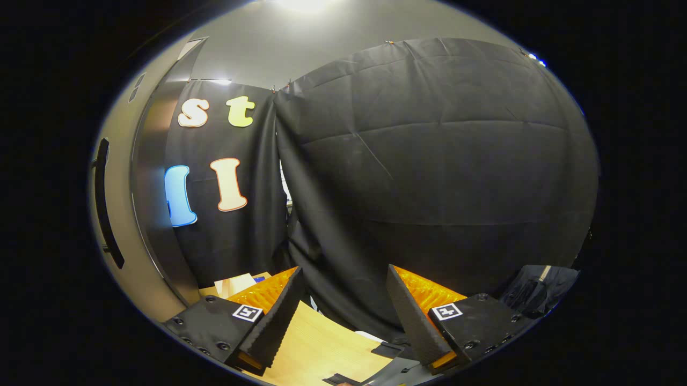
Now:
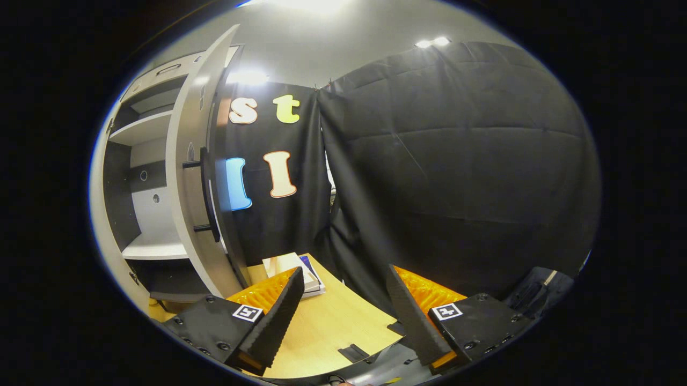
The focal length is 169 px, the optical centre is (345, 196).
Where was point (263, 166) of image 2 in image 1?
[210, 176]
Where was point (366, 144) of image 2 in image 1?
[323, 146]
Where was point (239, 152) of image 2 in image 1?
[183, 159]
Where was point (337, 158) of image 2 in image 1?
[291, 163]
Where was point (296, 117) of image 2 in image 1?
[249, 120]
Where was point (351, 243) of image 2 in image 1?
[313, 258]
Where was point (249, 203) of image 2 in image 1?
[194, 218]
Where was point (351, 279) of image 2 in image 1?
[321, 297]
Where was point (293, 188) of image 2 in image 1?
[243, 200]
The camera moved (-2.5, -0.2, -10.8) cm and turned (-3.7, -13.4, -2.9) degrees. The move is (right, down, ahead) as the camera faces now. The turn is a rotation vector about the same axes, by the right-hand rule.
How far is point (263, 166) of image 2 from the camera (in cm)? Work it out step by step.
In image 1: (210, 176)
Lens distortion: too large to triangulate
Estimated depth ≈ 89.4 cm
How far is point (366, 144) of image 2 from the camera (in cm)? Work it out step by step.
In image 1: (323, 146)
Lens distortion: too large to triangulate
Estimated depth ≈ 82.7 cm
